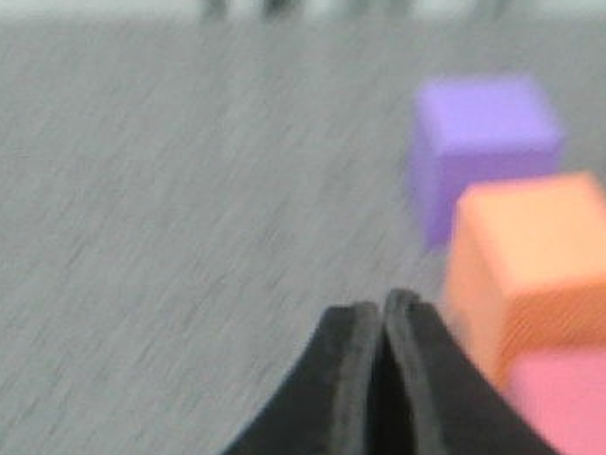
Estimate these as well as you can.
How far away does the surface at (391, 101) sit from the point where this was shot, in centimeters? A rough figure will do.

about 54 cm

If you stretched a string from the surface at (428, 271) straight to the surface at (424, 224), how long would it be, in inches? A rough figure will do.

about 1 in

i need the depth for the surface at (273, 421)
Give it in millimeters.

about 88 mm

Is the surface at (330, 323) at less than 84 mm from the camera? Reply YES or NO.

NO

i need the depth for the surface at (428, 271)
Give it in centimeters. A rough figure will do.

about 42 cm

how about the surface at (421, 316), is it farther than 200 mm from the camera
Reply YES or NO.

NO

